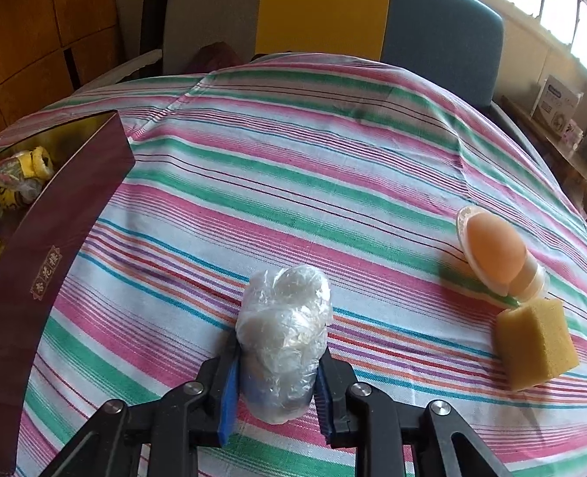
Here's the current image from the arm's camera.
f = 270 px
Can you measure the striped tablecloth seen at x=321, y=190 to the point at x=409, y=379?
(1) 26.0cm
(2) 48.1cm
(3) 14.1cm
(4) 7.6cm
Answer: 3
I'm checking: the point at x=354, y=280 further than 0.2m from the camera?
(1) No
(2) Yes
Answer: 1
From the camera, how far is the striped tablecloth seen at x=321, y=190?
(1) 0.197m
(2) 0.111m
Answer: 1
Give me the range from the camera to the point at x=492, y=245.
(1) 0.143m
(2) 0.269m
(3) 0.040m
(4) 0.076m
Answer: 1
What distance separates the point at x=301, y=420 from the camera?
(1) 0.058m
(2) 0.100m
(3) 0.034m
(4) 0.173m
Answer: 2
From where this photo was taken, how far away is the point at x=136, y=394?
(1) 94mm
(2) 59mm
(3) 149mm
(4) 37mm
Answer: 1
